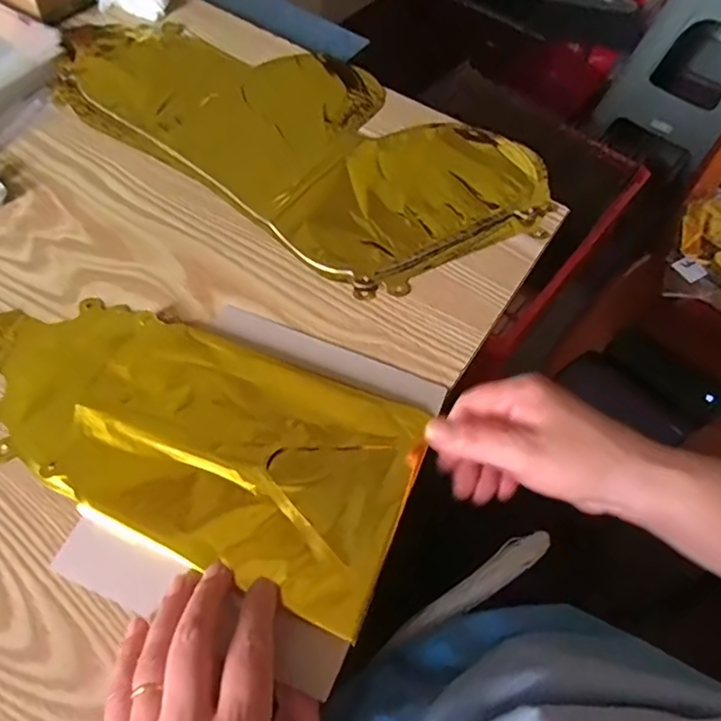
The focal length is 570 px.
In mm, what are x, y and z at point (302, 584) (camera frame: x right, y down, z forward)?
(-30, 116, 295)

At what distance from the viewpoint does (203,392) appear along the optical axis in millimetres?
354

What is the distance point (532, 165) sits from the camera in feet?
1.602

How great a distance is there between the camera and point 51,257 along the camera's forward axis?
410mm

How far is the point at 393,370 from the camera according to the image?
37.9cm

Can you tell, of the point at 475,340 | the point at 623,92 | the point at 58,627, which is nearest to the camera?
the point at 58,627

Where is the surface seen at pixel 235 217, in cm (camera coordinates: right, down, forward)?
(-9.7, -11.1, 44.0)

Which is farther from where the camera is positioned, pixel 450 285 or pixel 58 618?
pixel 450 285

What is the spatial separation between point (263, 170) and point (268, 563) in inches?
12.07

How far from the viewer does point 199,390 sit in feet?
1.164

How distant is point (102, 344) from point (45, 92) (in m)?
0.281

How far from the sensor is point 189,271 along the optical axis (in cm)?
41.3

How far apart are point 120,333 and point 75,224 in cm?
11.5

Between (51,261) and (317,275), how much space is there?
0.632 ft

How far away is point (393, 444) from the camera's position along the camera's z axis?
342 millimetres

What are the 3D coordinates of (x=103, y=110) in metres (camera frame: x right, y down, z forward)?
(-0.224, -0.218, 0.490)

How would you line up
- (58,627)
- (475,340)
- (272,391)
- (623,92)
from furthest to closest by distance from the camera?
(623,92), (475,340), (272,391), (58,627)

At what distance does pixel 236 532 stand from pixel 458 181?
323 mm

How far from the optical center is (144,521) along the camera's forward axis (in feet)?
1.030

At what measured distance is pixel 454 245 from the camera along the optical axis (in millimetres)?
440

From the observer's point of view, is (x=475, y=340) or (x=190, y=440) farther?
(x=475, y=340)

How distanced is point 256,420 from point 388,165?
25.3 cm

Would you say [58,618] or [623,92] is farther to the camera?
[623,92]
